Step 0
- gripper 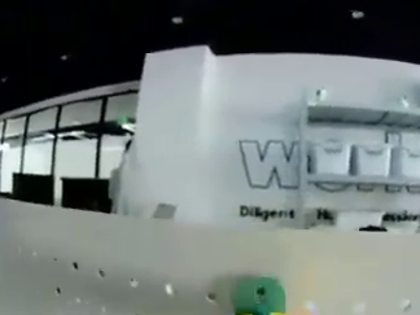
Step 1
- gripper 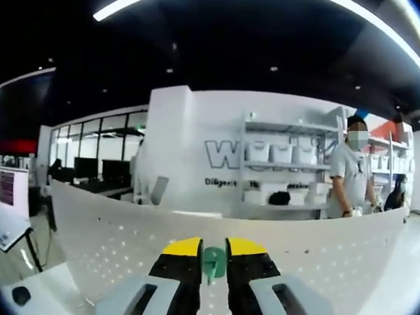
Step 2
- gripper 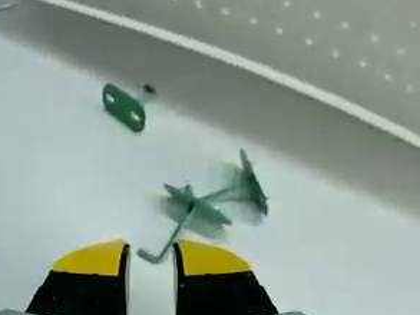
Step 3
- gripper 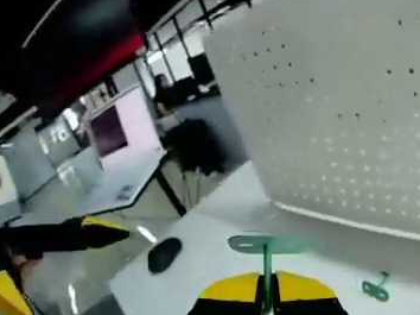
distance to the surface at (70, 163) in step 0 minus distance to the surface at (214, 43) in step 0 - 1.28 m
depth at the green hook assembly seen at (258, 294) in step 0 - 0.12 m
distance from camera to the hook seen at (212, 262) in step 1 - 0.15 m
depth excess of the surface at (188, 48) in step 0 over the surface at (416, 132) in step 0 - 0.63 m
